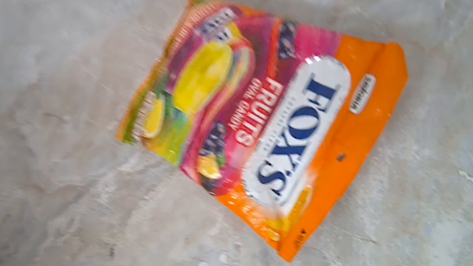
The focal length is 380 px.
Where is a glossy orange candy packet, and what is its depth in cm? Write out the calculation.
Position in the image: (264, 102)
Endpoints: (160, 59), (362, 162)
Size in pixels = sqrt((362 - 160)^2 + (162 - 59)^2) = 227 px
Actual size ≈ 15.6 cm
Distance from the camera = focal length * actual size / size in pixels = 380 * 15.6 / 227 = 26.1 cm
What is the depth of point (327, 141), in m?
0.238
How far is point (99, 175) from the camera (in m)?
0.328
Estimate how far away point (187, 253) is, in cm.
27.9
